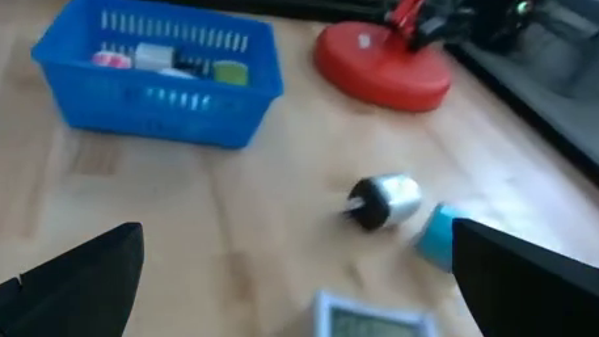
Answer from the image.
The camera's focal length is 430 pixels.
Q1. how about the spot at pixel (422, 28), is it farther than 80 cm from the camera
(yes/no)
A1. no

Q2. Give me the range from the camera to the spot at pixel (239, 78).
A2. Around 33.0 cm.

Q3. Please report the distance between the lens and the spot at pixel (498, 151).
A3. 40.9 cm.

